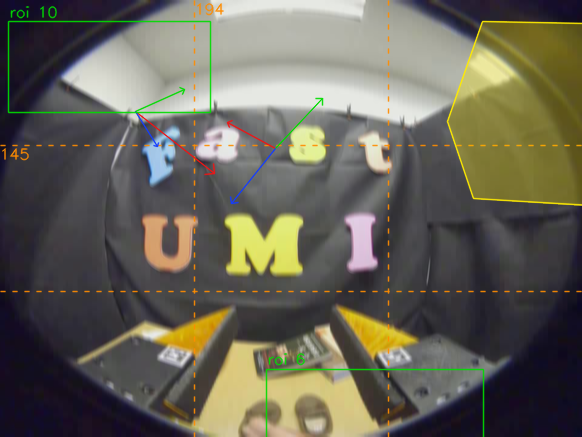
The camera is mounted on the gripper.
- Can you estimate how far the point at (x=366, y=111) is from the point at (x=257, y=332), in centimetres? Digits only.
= 166.8
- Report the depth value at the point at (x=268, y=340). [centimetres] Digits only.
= 78.0
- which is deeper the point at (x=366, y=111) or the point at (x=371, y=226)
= point at (x=366, y=111)
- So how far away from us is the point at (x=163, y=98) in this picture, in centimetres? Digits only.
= 114.5
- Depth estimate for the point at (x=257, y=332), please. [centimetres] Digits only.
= 78.6
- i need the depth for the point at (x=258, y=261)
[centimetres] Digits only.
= 86.7
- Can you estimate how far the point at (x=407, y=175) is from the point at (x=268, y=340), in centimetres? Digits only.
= 128.1
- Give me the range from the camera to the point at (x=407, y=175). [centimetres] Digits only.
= 97.5
